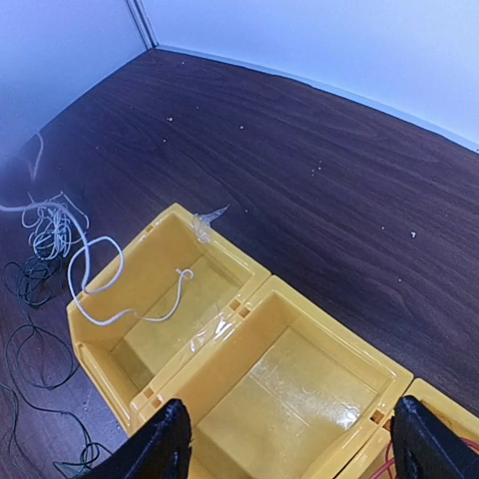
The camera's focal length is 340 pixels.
Measure how far the yellow tray located at (129,356) is from the gripper's fingertips.
Looks like 26.4 centimetres.

